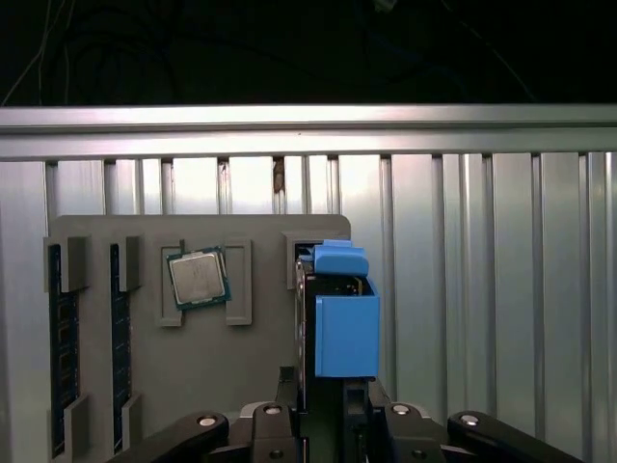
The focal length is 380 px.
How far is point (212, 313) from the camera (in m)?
0.27
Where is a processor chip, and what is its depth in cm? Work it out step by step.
Position in the image: (198, 274)
Opposite edges: (193, 251), (204, 305)
Apparent size = √((204 - 193)² + (305 - 251)²) = 55 px
Physical size ≈ 3.7 cm
Depth = focal length · physical size / apparent size = 380 · 3.7 / 55 = 25.6 cm
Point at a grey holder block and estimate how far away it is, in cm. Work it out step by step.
Position in the image: (238, 248)
Opposite edges: (238, 238), (239, 324)
Apparent size = √((239 - 238)² + (324 - 238)²) = 86 px
Physical size ≈ 5.9 cm
Depth = focal length · physical size / apparent size = 380 · 5.9 / 86 = 26.1 cm
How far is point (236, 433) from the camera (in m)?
0.10
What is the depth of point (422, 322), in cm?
28.9
